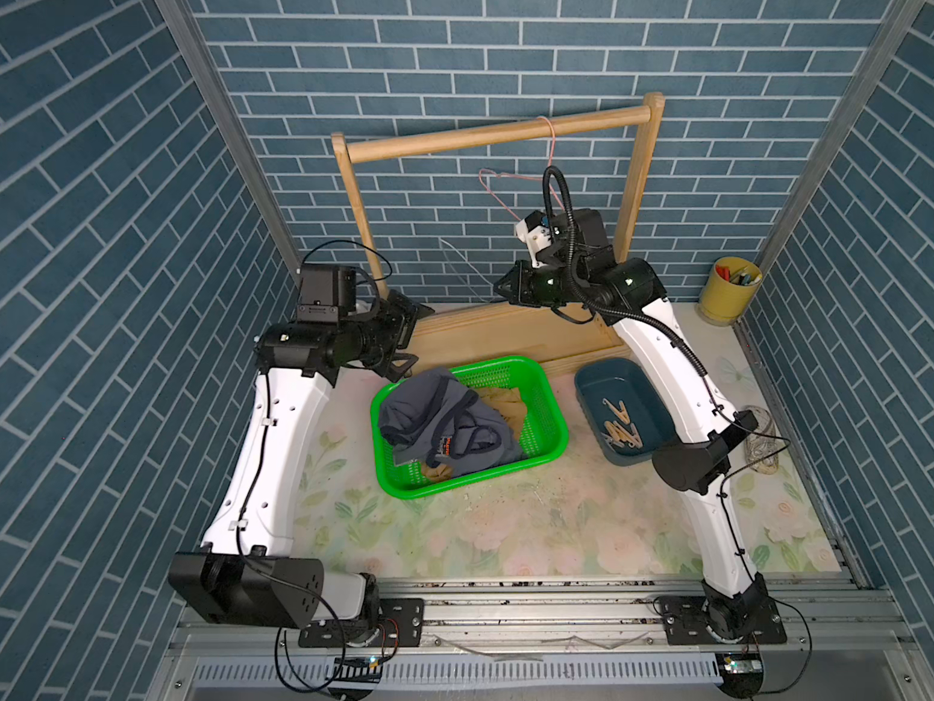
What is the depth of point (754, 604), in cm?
65.7
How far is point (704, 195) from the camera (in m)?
1.008
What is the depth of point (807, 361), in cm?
99.7
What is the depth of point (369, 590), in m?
0.669
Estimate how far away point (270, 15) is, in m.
0.751
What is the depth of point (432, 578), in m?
0.811
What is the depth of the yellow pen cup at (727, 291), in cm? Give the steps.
True size ≈ 13.1 cm
Endpoints: (705, 280), (749, 302)
Size in the image = √((749 − 705)² + (302 − 280)²) = 49 px
Focal length ≈ 440 px
Distance = focal length × true size ÷ size in the image = 440 × 13.1 ÷ 49 = 117.6 cm
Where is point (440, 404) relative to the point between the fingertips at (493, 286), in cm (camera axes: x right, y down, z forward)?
-10.7, 21.5, 10.7
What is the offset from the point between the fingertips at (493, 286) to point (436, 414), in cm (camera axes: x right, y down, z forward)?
-11.2, 23.1, 8.3
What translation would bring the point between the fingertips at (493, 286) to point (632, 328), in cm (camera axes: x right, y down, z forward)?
17.8, 8.1, -21.5
